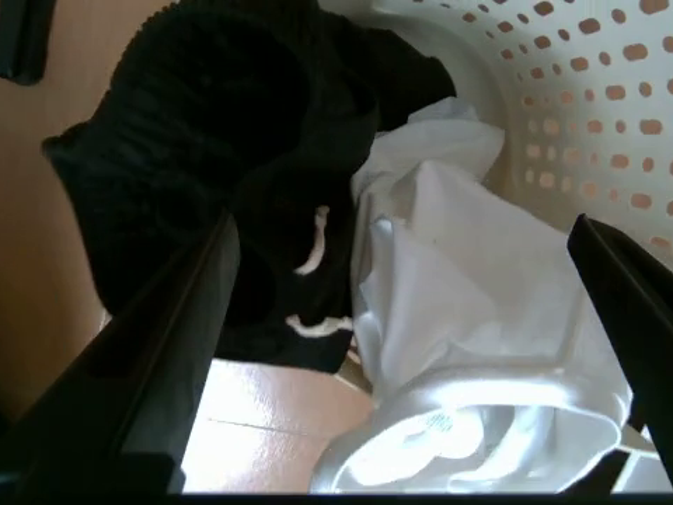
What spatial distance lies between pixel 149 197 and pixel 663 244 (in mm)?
412

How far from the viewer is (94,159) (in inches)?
9.13

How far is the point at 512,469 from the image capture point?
300mm

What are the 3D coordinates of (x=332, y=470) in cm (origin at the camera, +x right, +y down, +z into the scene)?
(-0.1, 14.1, 29.6)

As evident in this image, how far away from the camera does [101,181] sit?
244 mm

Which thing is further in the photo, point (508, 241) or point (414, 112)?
point (414, 112)

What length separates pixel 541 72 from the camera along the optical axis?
48.4 cm

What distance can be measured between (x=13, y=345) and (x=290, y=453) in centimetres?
40.4

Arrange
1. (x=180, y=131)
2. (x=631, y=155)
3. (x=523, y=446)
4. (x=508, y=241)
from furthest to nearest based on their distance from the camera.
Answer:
(x=631, y=155), (x=508, y=241), (x=523, y=446), (x=180, y=131)

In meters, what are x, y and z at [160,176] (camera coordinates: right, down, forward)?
(-0.088, -0.039, 0.238)

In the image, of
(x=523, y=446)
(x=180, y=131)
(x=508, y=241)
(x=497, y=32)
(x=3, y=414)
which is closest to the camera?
(x=180, y=131)

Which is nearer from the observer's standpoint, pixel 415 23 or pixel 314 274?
pixel 314 274

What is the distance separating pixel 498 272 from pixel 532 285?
0.083 ft

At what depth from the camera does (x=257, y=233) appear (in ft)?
0.76

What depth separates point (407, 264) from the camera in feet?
1.07

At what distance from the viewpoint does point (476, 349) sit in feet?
0.92

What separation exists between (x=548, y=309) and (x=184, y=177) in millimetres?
245

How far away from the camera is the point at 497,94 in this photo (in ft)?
1.80

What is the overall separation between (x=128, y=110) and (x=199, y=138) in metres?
0.03

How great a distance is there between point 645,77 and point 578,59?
2.88 inches

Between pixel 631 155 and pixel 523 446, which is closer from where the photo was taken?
pixel 523 446

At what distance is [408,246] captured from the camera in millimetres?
335

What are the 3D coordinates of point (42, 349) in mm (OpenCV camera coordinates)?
(-377, 126, 615)
